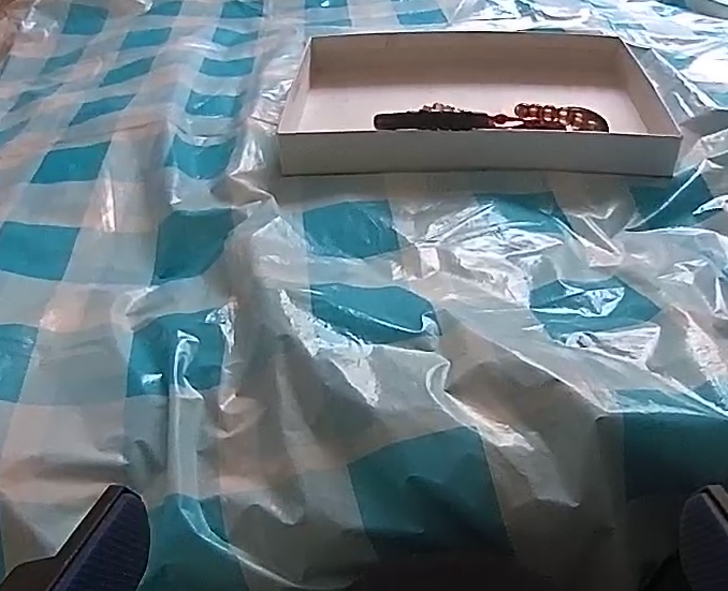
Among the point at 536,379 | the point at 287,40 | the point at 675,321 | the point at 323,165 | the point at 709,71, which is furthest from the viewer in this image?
the point at 287,40

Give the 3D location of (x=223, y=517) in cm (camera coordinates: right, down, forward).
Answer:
(-5.8, 9.0, 25.6)

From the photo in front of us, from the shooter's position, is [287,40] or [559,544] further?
[287,40]

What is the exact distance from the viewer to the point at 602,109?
1.704 feet

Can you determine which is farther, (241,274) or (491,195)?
(491,195)

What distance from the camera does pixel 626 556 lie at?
0.226m

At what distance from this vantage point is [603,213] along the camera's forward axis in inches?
16.35

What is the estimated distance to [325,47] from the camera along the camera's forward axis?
582 mm

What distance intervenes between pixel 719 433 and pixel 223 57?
63.4cm

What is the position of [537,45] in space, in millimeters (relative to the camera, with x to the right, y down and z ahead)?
(157, -232, 566)

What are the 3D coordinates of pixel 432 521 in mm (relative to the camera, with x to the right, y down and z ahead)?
(25, 85, 239)

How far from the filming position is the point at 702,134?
0.456 m

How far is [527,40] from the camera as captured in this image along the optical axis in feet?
1.854

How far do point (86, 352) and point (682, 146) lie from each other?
1.427 ft

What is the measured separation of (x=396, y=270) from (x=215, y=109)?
0.946 feet

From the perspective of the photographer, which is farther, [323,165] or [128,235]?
[323,165]

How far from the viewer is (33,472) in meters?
0.261

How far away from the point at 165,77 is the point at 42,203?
0.227 m

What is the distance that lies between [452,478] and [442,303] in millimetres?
102

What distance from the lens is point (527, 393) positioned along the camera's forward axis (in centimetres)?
25.2

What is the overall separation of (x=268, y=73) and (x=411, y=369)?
42.8 centimetres

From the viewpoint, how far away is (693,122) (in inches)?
18.25

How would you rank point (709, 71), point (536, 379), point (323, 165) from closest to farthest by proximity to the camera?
1. point (536, 379)
2. point (323, 165)
3. point (709, 71)
